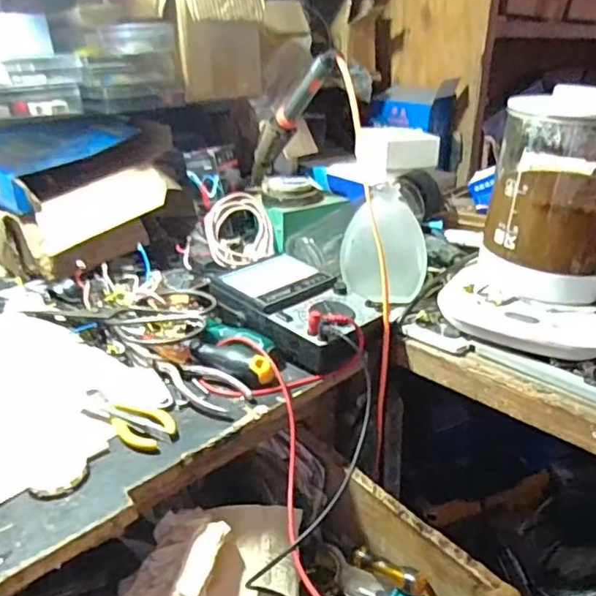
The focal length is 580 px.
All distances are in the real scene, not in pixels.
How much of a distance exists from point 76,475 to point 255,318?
0.222 metres

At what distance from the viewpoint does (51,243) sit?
68.9cm

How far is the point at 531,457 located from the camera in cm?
84.4

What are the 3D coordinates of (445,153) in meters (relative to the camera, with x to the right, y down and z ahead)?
(0.284, -0.277, 1.116)

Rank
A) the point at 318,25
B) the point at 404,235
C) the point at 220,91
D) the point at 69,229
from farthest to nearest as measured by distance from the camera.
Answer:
the point at 318,25
the point at 220,91
the point at 69,229
the point at 404,235

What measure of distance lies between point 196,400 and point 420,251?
11.24 inches

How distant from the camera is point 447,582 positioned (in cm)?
49.4

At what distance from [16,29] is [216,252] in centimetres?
33.5

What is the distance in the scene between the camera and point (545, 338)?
521 mm

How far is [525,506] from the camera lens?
0.818 m

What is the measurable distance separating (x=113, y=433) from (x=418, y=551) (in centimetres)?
28.2

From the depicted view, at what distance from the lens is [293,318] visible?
574 millimetres

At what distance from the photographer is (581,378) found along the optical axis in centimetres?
50.6

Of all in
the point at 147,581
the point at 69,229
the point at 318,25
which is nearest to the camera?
the point at 147,581

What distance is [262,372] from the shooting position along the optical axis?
533 mm

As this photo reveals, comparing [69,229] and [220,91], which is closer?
[69,229]

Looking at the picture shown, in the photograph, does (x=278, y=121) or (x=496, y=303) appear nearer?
(x=496, y=303)

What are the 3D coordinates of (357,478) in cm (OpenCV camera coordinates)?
(5.7, 17.1, 55.2)

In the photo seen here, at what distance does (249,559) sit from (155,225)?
1.577ft

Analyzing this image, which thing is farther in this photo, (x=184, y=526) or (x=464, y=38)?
(x=464, y=38)

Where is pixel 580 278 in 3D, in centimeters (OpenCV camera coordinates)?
(28.1, -1.9, 57.6)

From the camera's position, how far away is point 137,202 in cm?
73.4

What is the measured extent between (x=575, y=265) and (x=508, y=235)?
0.080 m
